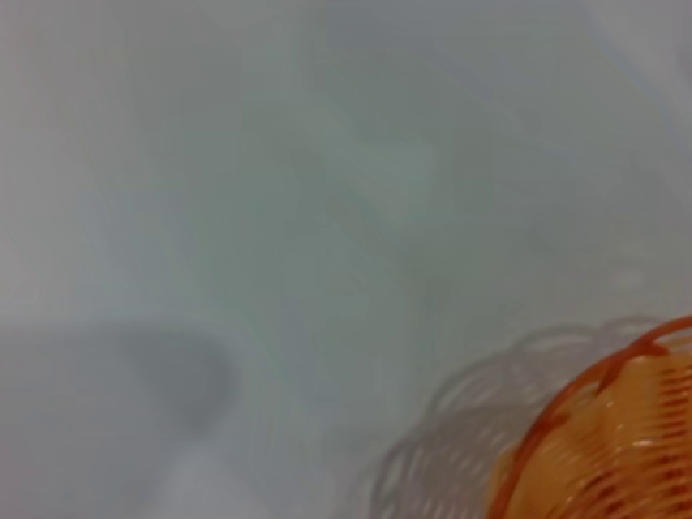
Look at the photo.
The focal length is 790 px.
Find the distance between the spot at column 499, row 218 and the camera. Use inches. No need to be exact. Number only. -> 10
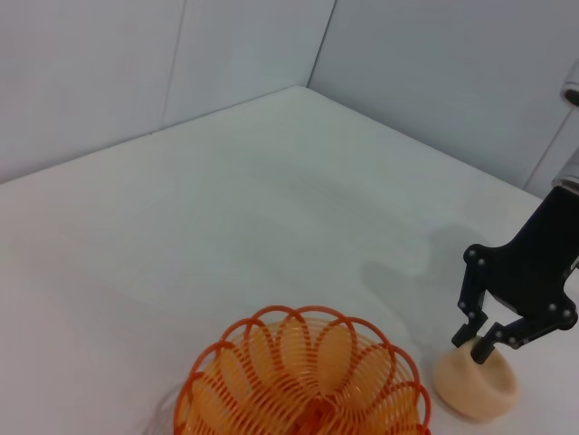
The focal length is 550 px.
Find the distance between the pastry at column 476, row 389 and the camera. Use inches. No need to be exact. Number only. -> 16
